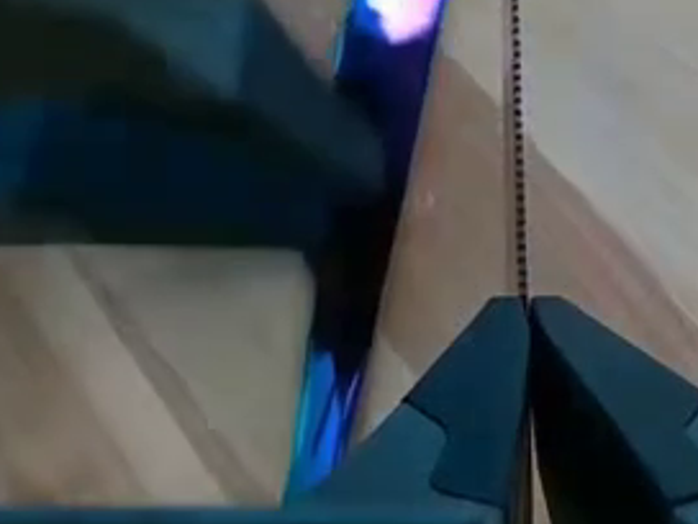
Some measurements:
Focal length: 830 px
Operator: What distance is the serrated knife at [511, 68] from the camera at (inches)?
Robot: Approx. 5.8 in.
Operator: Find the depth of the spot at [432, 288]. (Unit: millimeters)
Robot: Approx. 152 mm.
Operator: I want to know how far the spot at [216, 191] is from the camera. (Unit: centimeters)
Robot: Approx. 15.1 cm.
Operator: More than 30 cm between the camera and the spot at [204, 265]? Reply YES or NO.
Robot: NO.
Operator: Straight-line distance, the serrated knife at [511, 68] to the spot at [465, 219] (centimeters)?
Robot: Approx. 2.9 cm.
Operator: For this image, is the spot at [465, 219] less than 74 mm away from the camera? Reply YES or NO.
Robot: NO.
